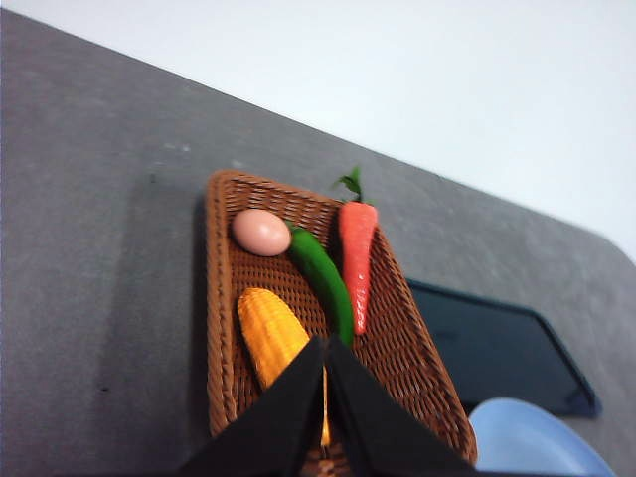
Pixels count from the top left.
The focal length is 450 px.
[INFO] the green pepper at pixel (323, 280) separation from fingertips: 30.9 cm
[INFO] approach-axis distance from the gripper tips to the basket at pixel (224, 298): 17.9 cm
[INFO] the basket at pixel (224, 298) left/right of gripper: left
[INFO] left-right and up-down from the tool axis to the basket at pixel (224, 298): 7.3 cm left, 8.0 cm down
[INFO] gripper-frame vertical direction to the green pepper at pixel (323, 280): down
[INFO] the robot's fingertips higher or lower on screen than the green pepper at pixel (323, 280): lower
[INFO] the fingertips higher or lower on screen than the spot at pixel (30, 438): higher
